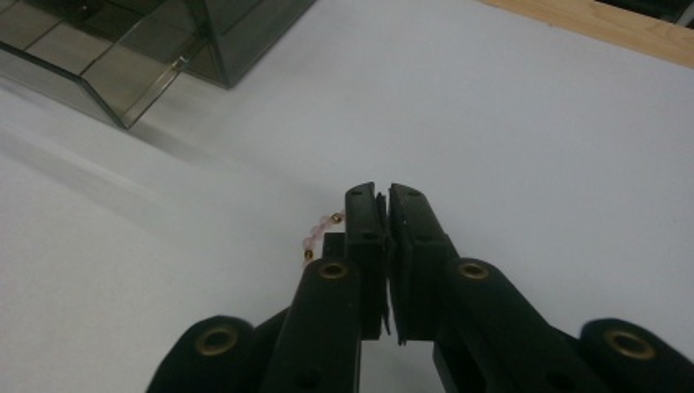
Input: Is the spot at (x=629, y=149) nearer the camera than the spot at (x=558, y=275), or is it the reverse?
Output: the spot at (x=558, y=275)
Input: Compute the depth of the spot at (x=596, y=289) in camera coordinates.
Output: about 0.164 meters
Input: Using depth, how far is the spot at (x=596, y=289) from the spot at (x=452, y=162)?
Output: about 0.091 meters
